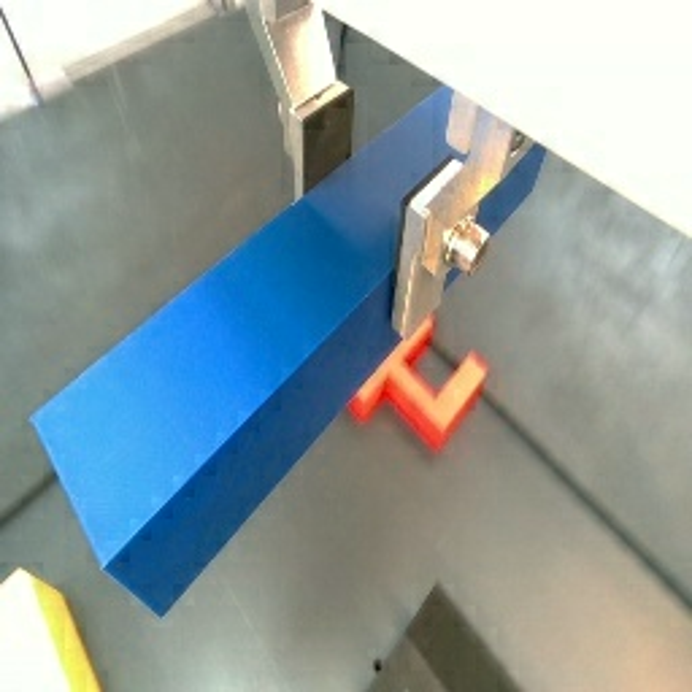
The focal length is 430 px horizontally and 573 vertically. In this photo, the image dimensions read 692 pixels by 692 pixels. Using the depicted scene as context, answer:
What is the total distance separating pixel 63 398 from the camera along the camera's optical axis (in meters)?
0.110

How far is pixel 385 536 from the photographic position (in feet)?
1.163

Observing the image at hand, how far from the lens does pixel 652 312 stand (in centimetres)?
33.4

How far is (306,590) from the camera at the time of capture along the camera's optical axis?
1.098 feet

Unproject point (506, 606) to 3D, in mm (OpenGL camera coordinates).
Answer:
(133, -152, -330)

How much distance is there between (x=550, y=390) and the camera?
0.380 meters

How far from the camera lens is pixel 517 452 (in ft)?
1.278

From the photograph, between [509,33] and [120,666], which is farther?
[120,666]

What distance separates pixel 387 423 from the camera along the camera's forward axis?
40.2 cm

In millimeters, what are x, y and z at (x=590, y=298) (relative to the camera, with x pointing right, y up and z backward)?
(215, 32, -357)

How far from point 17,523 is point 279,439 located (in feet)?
1.155

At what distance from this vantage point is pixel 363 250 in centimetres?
14.2

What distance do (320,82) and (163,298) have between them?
0.318m

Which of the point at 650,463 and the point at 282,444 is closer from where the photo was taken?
the point at 282,444

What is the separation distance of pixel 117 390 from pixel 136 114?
1.109 ft

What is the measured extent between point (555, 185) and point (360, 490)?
26.2cm

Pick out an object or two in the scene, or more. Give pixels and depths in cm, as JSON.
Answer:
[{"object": "long saturated blue bar", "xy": [258, 379], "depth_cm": 11.6}]
